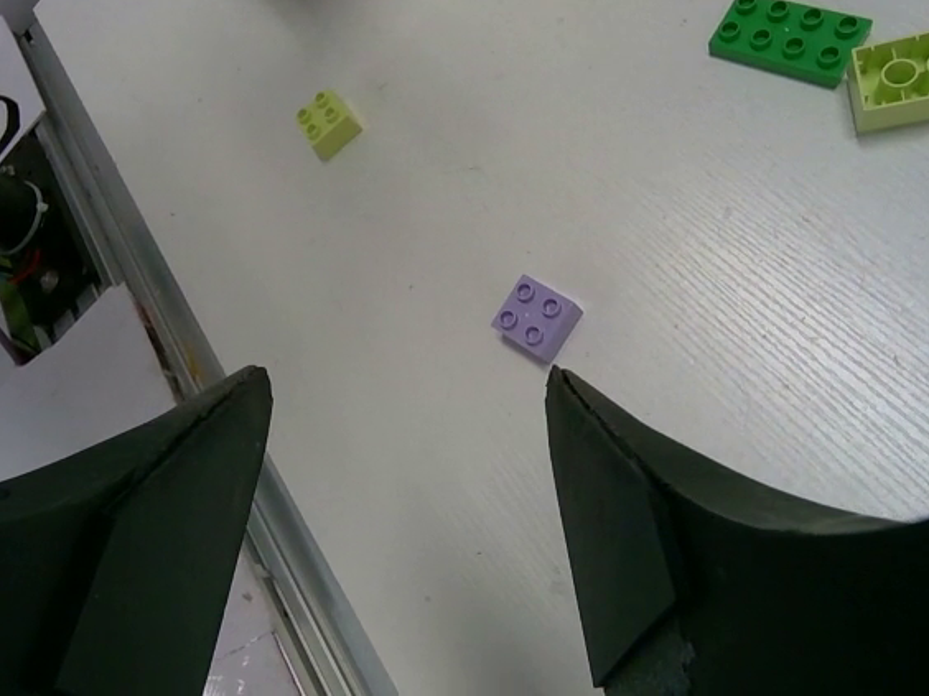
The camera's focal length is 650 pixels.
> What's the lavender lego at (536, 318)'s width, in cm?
3.4 centimeters
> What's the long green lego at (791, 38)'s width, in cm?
3.6 centimeters
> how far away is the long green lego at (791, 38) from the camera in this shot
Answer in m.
0.304 meters
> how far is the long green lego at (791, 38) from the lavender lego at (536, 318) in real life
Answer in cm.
18.0 centimeters
